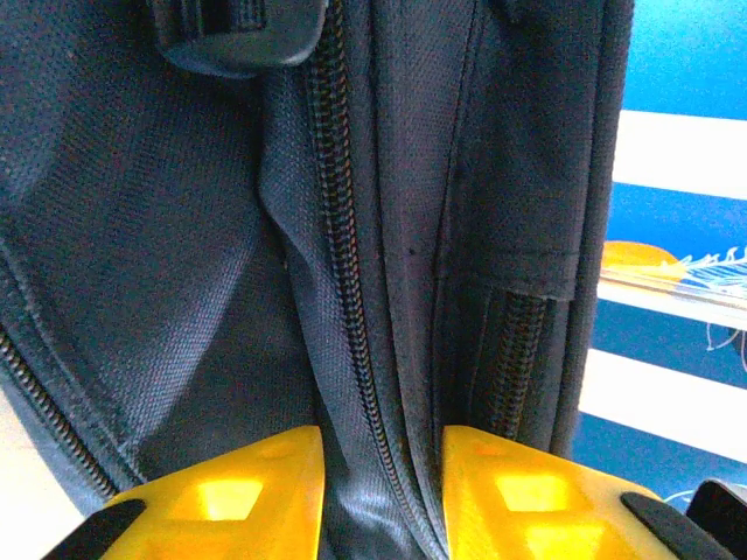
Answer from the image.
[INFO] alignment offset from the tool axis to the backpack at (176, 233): 4.1 cm to the left, 4.0 cm up.
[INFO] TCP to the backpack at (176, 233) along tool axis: 1.7 cm.
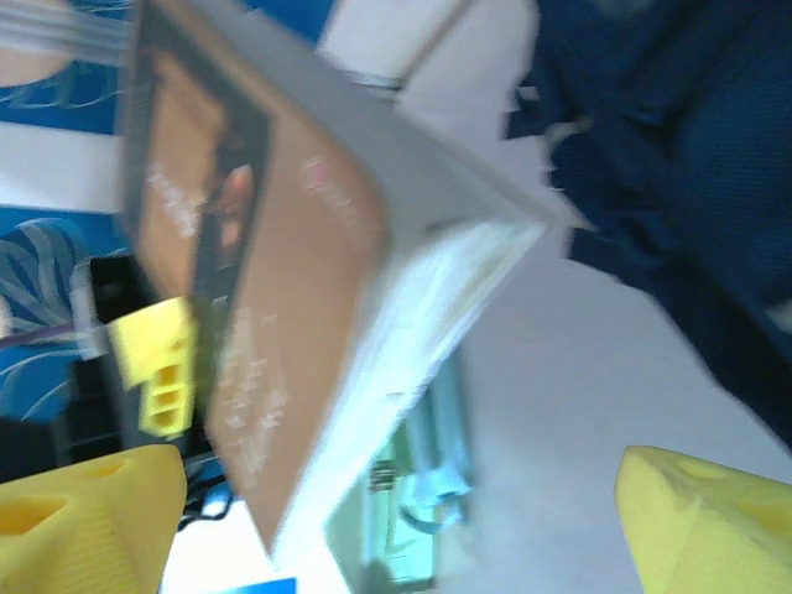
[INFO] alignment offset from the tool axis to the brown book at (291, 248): 2.9 cm to the left, 2.6 cm up.
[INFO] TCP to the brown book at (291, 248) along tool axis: 5.3 cm.
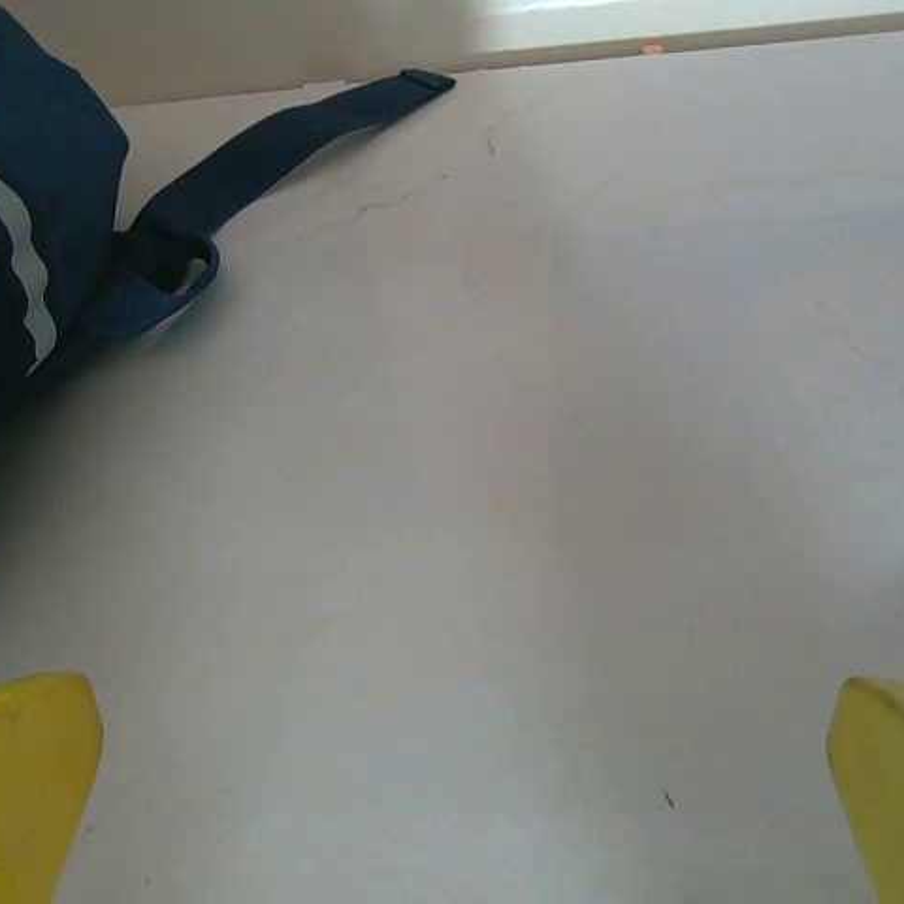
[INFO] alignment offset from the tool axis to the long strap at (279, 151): 7.8 cm to the left, 4.7 cm up.
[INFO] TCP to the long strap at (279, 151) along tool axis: 26.7 cm.
